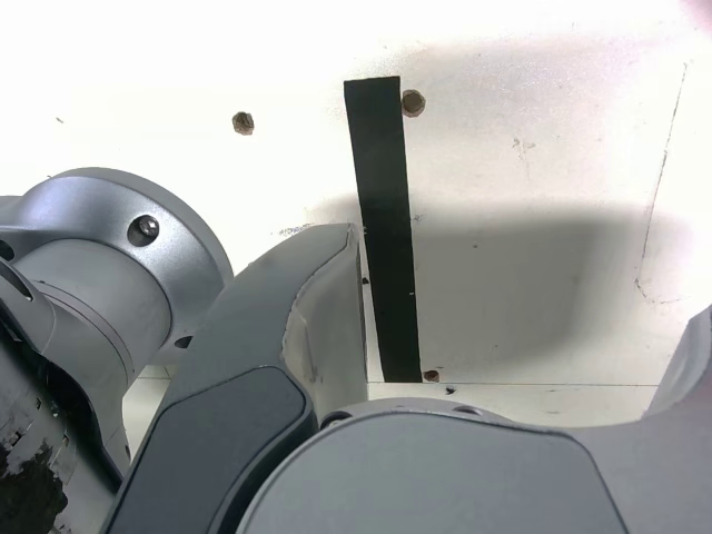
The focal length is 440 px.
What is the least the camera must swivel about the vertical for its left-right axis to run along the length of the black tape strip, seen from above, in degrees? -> roughly 82 degrees
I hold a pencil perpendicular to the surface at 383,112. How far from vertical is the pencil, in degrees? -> roughly 1 degree
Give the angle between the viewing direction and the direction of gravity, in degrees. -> roughly 33 degrees
